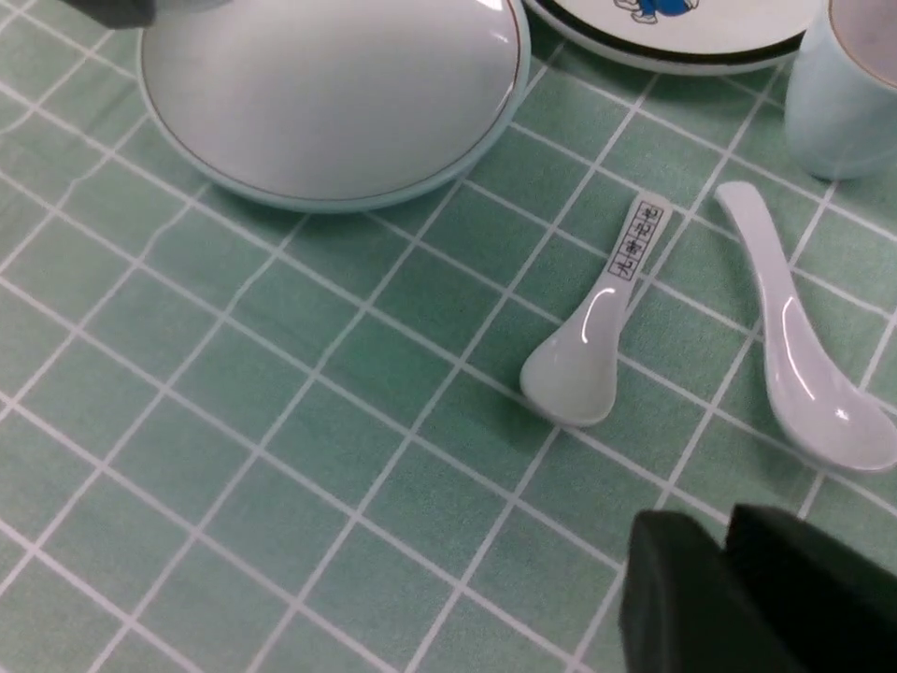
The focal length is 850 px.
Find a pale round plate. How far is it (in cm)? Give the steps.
Pixel: (332, 104)
Edge pixels: (149, 106), (516, 106)
Span in the image = 516 - 149 = 367 px
Actual span ≈ 16.8 cm
Distance = focal length · actual span / span in the image = 850 · 16.8 / 367 = 38.9 cm
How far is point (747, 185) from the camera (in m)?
0.38
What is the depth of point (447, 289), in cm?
37.3
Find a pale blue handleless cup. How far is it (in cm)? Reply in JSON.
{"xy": [884, 87], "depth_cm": 32.1}
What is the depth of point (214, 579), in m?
0.32
